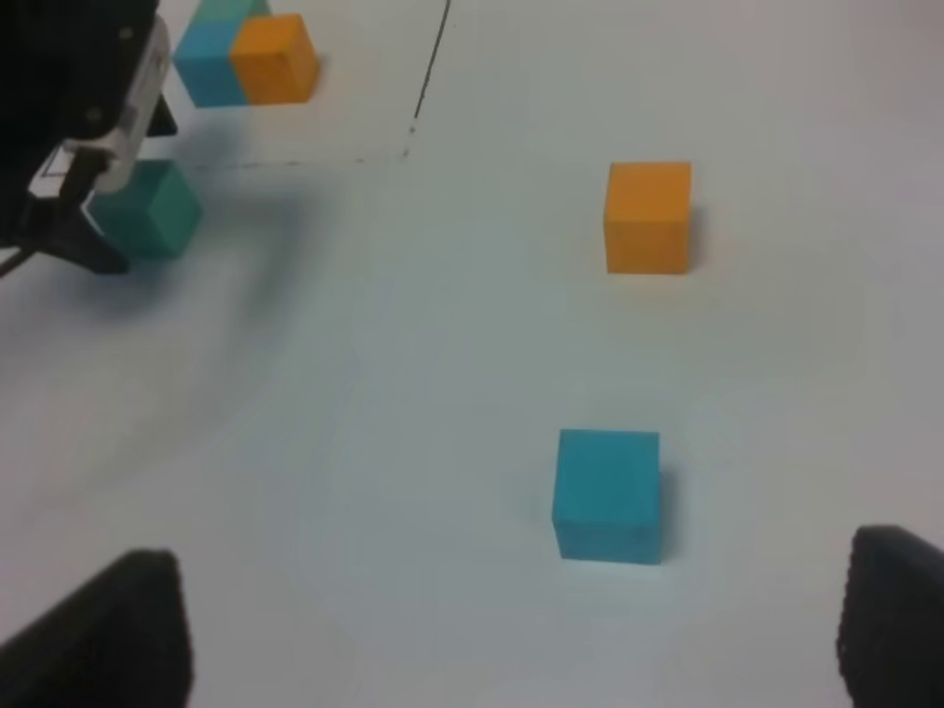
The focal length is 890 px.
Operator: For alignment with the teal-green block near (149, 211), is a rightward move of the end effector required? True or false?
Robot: false
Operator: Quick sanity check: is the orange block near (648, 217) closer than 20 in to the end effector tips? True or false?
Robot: true
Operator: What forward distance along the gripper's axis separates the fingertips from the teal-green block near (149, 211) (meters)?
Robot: About 0.406 m along the axis.
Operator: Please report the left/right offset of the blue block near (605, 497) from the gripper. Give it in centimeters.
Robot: 5.0 cm right, more or less.
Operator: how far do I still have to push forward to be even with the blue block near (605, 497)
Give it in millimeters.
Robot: About 206 mm along the axis.
